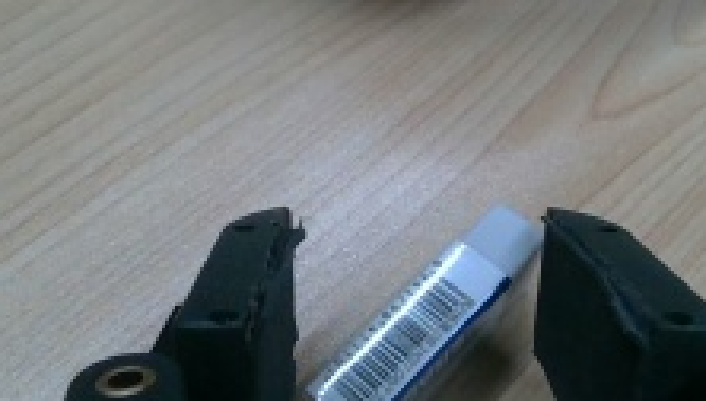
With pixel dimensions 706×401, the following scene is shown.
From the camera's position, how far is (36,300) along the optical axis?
11.9 centimetres

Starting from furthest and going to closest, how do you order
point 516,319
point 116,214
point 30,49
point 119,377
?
point 30,49 → point 116,214 → point 516,319 → point 119,377

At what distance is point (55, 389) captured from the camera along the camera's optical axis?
11.1cm

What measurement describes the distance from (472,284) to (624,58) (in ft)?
0.272

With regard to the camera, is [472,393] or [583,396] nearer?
[583,396]

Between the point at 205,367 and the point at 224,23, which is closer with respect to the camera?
the point at 205,367

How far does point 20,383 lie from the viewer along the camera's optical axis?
0.365 ft

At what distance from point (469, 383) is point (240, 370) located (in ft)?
0.174

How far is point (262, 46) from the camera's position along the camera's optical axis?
15.3 cm

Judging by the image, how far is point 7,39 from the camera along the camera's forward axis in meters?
0.154

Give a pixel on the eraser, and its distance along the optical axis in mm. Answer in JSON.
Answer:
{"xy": [424, 329], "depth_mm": 103}

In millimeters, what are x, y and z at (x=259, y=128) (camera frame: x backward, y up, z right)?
(-140, 14, -19)

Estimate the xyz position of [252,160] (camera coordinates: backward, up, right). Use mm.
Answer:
(-136, 8, -20)

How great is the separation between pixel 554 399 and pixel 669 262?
1.38 inches

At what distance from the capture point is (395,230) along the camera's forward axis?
5.02 inches

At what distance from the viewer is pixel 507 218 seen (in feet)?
0.331

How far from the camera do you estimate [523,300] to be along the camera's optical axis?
0.338ft

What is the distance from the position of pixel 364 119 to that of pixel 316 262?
34 mm
